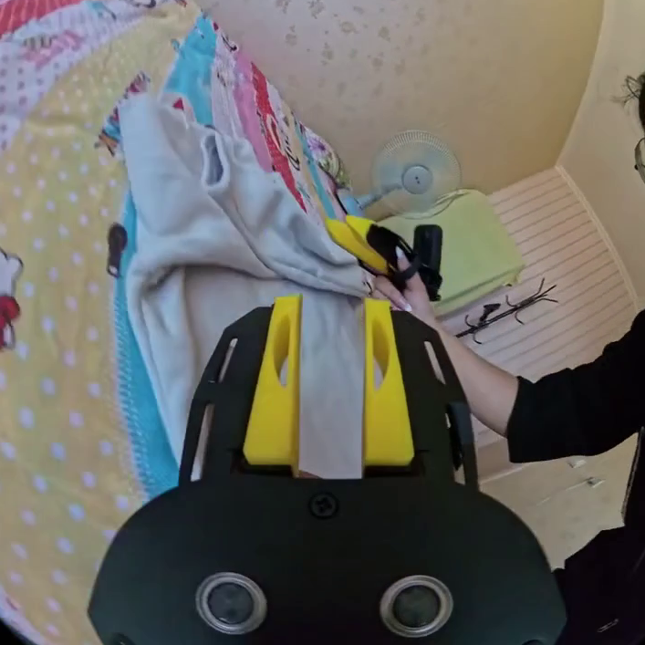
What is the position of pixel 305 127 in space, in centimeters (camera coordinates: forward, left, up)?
(101.3, 9.5, 92.8)

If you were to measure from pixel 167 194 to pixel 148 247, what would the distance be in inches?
1.85

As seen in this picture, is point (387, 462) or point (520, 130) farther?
point (520, 130)

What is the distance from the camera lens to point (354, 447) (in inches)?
12.39

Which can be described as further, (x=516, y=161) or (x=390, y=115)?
(x=516, y=161)

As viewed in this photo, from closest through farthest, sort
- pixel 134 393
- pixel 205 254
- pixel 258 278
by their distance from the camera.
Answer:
pixel 134 393
pixel 205 254
pixel 258 278

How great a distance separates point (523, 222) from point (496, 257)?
2.332 feet

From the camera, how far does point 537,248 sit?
1.866 meters

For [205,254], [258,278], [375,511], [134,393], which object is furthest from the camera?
[258,278]

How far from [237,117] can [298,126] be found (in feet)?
2.336

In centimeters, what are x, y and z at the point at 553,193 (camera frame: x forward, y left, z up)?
(179.4, -242.0, 131.5)

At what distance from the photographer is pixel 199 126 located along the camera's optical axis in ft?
0.742

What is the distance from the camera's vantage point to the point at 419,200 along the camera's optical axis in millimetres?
1129

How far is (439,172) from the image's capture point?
98.2 centimetres

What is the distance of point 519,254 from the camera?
179.9cm

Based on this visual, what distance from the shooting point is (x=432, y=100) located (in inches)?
39.85

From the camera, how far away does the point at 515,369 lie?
1861 mm

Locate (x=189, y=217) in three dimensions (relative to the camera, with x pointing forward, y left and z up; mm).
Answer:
(179, 107, 82)

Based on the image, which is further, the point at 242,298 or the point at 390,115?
the point at 390,115

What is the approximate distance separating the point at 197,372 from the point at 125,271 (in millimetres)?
83

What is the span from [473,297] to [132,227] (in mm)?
2224

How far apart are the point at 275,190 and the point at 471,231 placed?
209.4 cm

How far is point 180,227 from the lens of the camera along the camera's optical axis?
170mm
